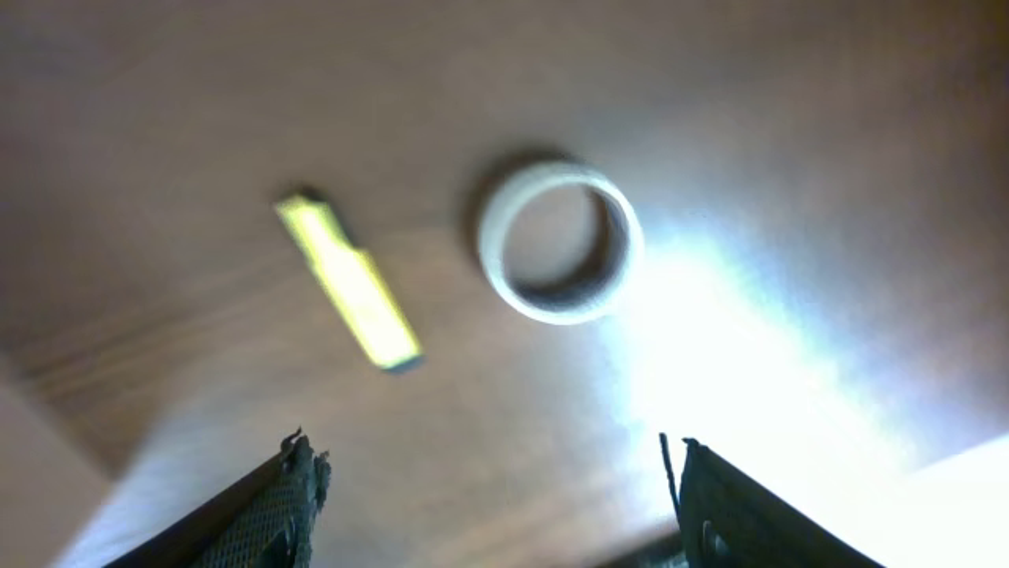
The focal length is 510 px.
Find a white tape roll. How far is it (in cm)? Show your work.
Pixel: (576, 305)
Opposite edges: (493, 197), (624, 285)
Apparent span = sqrt((624 - 493)^2 + (285 - 197)^2) = 158 px
Real span: about 9.6 cm
Depth = focal length * real span / apparent span = 510 * 9.6 / 158 = 31.0 cm
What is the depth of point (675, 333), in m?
0.354
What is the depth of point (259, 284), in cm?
30.3
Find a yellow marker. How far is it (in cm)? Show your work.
Pixel: (344, 270)
Opposite edges: (328, 296), (374, 265)
Apparent span = sqrt((374 - 328)^2 + (296 - 265)^2) = 55 px
Real span: about 3.2 cm
Depth = focal length * real span / apparent span = 510 * 3.2 / 55 = 29.7 cm
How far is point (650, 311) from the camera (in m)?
0.345
